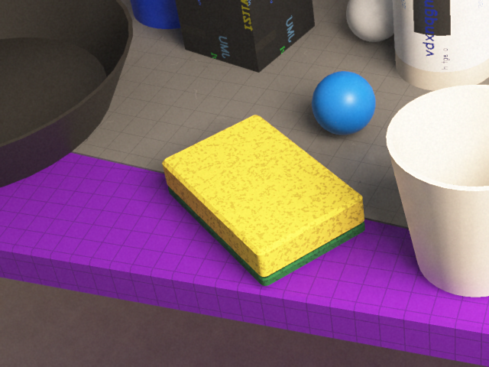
<question>Looking at this photo, what's the depth of the sponge at (263, 198)? Reply in plain English.</question>
<answer>The sponge at (263, 198) lies at roughly 55.7 centimetres from the camera.</answer>
<question>If you stretched a string from the sponge at (263, 198) straight to point (312, 60), how long would it be? Reply in plain English.</question>
<answer>The sponge at (263, 198) and point (312, 60) sit about 18.1 centimetres from each other.</answer>
<question>What's the camera's distance to the ball at (343, 102)? Reply in plain English.</question>
<answer>The ball at (343, 102) sits 60.7 centimetres from the camera.</answer>
<question>Let me know the depth of point (455, 66). Reply in plain English.</question>
<answer>In this image, the depth of point (455, 66) is roughly 64.4 centimetres.</answer>
<question>What is the depth value of point (459, 231)? Reply in plain English.</question>
<answer>The camera sees point (459, 231) at a depth of 47.7 centimetres.</answer>
